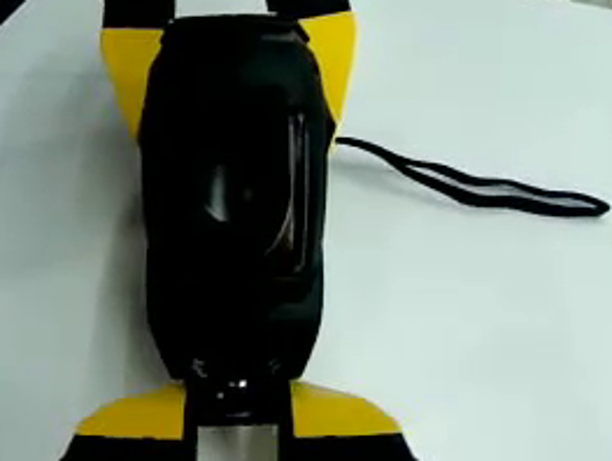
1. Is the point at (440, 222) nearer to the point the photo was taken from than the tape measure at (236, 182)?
no
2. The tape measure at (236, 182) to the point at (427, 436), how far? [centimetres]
9.8 centimetres
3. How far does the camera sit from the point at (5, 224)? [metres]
0.180 metres
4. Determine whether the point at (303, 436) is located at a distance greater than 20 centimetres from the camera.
no
